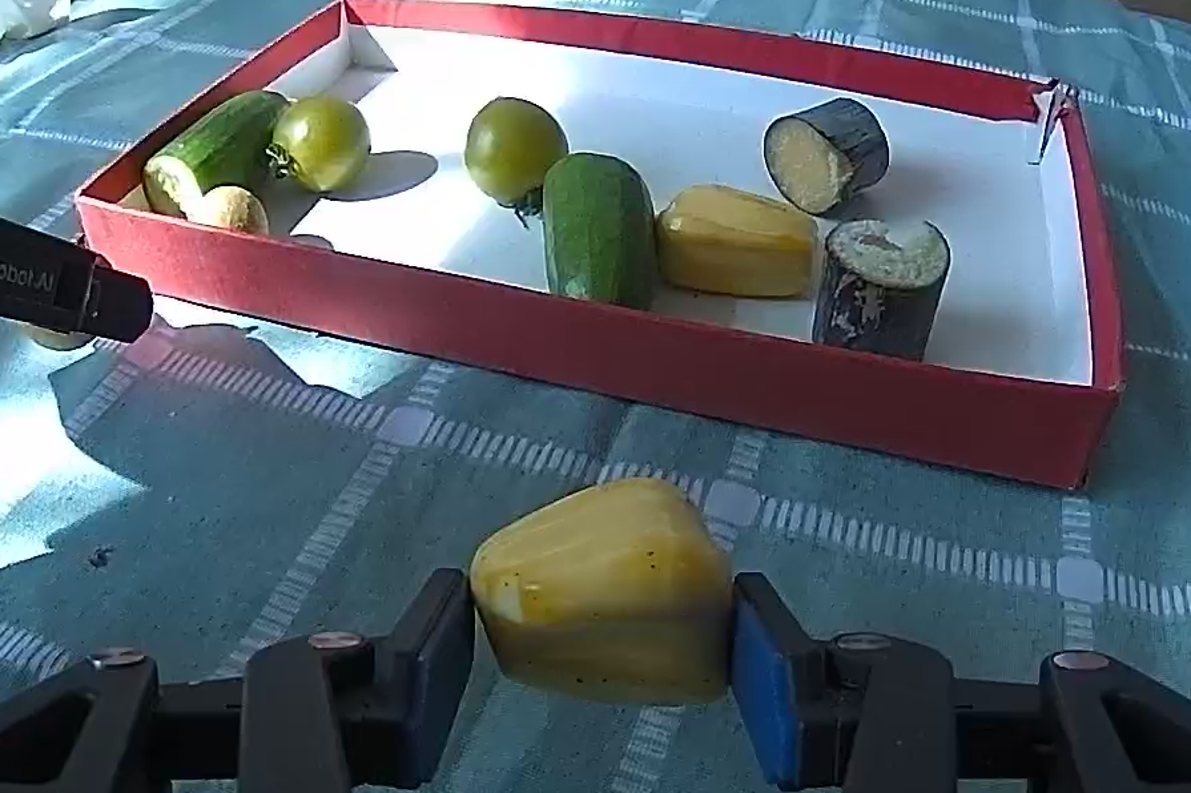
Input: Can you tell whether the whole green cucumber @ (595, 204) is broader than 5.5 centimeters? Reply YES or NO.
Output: NO
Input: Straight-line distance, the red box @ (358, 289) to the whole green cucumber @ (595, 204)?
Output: 7.1 centimeters
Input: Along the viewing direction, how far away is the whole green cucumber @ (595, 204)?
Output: It's roughly 28.1 centimeters from the lens.
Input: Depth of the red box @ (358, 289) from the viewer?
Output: Looks like 27.0 centimeters.
